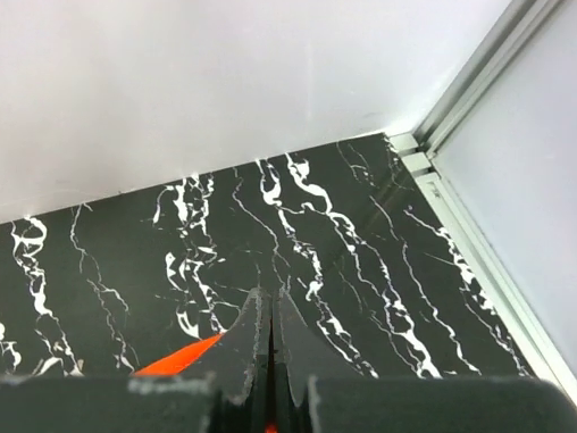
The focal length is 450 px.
- What distance is the spot at <89, 397> from the camera at? Answer in mm.
- About 32 mm
- Of the spot at <97, 313> and the spot at <416, 240>, which one is farther from the camera?
- The spot at <416, 240>
- What depth would a depth sensor at the camera report for the spot at <508, 86>? Answer in mm.
- About 451 mm
- Measure the straight-line distance from the spot at <210, 306> to the spot at <416, 240>. Answer in mm.
- About 217 mm
